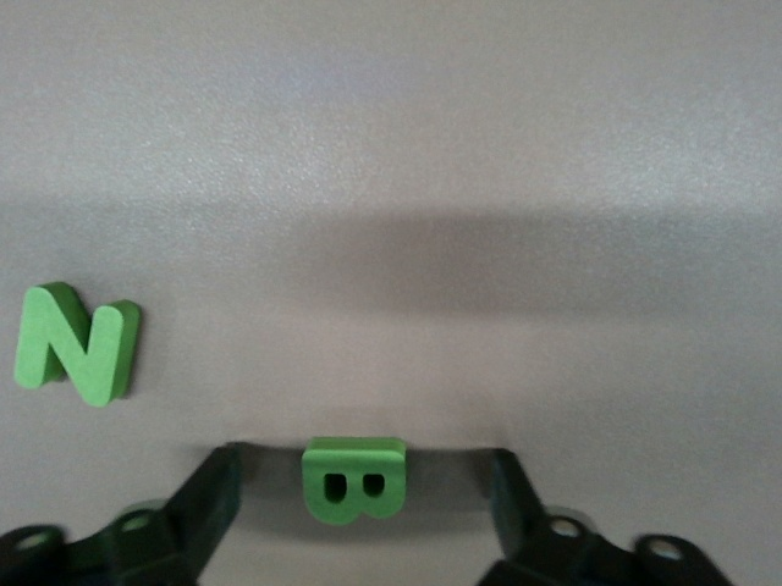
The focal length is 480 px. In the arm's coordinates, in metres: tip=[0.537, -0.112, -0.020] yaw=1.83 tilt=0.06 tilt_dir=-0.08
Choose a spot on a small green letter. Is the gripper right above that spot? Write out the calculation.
Small green letter: pixel (58, 342)
Where the gripper would land: (365, 477)
Error right in the image ≈ -0.087 m
Error up in the image ≈ 0.055 m
Image right, in the arm's axes = (cos(yaw), sin(yaw)) = (cos(1.83), sin(1.83)) = (-0.256, 0.967)
Image up, in the arm's axes = (-sin(yaw), cos(yaw)) = (-0.967, -0.256)
Move = error right × image right + error up × image up = -0.087 × (-0.256, 0.967) + 0.055 × (-0.967, -0.256) = (-0.031, -0.098) m
Goal = tip + move = (0.537, -0.112) + (-0.031, -0.098) = (0.506, -0.210) m
Length of the move = √((-0.031)² + (-0.098)²) = 0.103 m
Lined up (within 0.02 m)? 0.103 ≥ 0.02, so no
